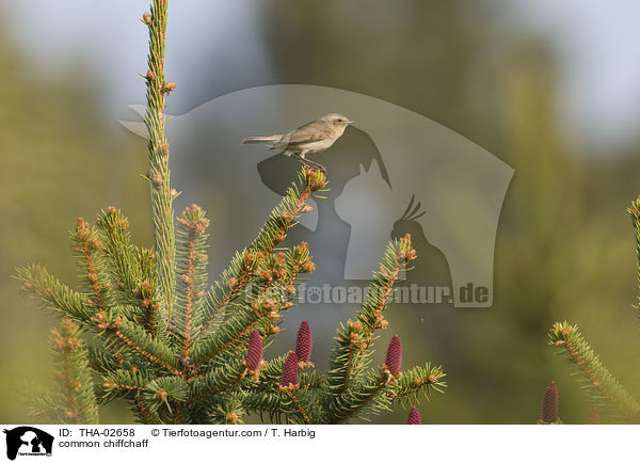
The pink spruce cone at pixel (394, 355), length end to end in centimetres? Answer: 4.0 cm
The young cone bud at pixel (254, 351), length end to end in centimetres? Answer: 3.9 cm
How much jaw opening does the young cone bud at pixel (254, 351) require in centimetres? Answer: 1.4 cm
